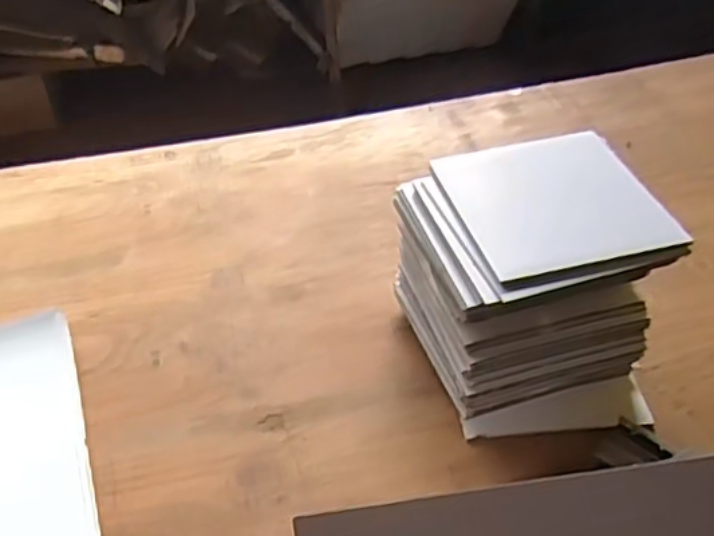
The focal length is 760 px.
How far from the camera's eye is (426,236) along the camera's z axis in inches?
24.75

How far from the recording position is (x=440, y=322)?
631 mm

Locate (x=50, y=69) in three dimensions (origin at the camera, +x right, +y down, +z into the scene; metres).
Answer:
(-0.853, -0.553, 2.064)

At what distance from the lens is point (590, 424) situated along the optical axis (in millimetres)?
634

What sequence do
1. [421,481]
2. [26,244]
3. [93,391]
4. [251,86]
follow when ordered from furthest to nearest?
[251,86], [26,244], [93,391], [421,481]

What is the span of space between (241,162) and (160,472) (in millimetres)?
427

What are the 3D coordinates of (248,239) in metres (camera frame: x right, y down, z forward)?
(-0.119, -0.031, 0.820)

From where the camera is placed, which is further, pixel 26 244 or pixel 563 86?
pixel 563 86

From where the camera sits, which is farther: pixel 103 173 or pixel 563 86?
pixel 563 86

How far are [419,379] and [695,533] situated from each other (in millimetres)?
311

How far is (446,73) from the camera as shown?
8.157 feet

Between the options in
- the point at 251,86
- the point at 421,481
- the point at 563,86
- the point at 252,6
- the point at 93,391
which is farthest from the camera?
the point at 251,86

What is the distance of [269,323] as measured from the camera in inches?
28.81

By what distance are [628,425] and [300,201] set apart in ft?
1.379

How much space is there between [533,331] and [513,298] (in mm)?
66

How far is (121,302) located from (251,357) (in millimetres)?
154

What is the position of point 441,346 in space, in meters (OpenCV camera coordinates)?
(0.070, 0.066, 0.637)

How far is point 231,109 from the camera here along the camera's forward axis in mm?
2286

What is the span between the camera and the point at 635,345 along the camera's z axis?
63.8 cm

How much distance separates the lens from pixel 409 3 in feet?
7.125

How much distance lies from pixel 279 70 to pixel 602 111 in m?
1.382

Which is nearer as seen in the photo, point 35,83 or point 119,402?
point 119,402

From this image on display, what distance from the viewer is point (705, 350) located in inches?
27.83
